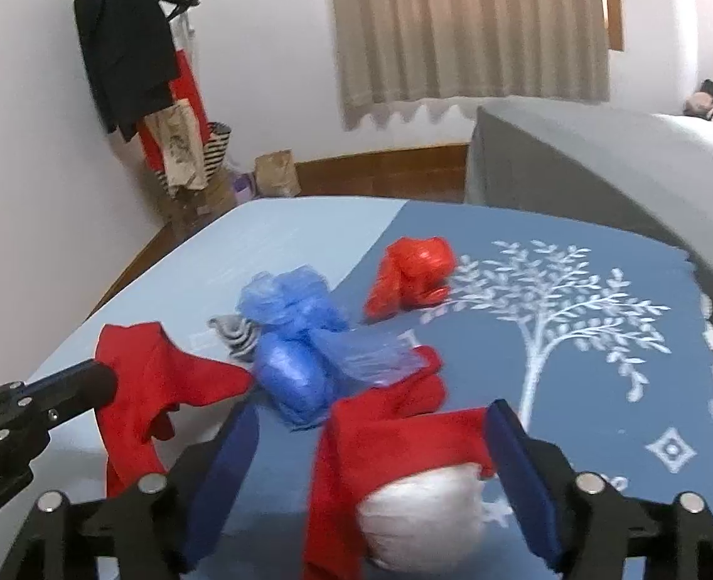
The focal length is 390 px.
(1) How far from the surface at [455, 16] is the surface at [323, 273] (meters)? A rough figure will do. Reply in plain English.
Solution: The Euclidean distance from the surface at [323, 273] to the surface at [455, 16] measures 1.91 meters.
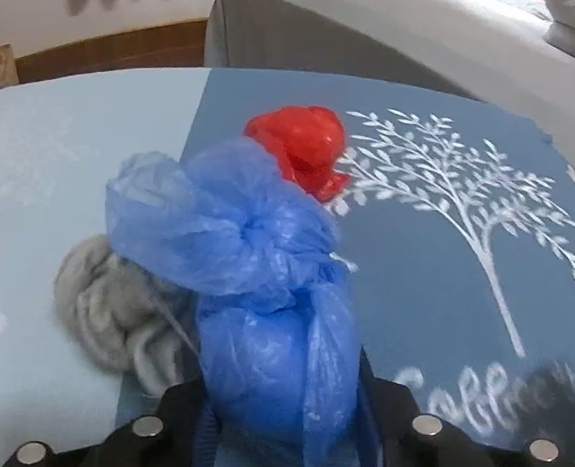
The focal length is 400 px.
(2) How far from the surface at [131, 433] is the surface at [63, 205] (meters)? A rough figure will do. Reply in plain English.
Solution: The Euclidean distance from the surface at [63, 205] to the surface at [131, 433] measures 0.17 meters.
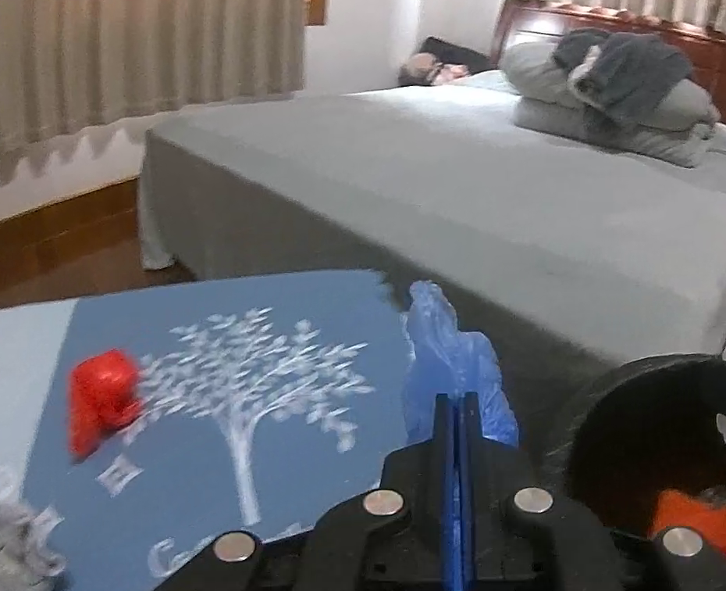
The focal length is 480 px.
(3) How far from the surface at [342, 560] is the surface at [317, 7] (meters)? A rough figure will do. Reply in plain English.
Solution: The Euclidean distance from the surface at [317, 7] to the surface at [342, 560] measures 2.63 meters.
